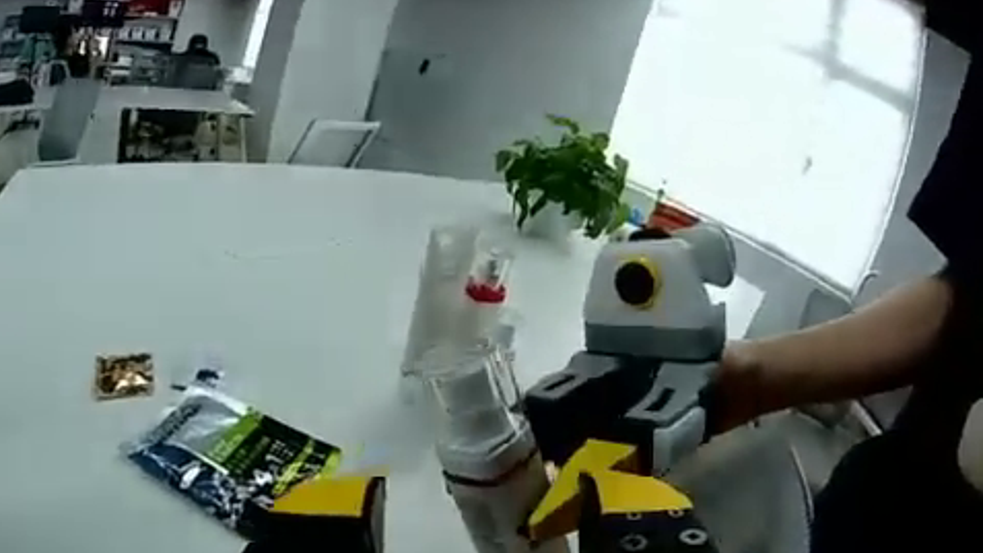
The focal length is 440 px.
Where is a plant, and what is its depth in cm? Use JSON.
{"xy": [567, 174], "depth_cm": 108.5}
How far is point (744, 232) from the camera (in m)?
2.108
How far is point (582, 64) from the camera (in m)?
2.593
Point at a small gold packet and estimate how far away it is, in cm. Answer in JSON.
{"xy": [122, 376], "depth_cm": 31.7}
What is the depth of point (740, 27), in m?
1.902
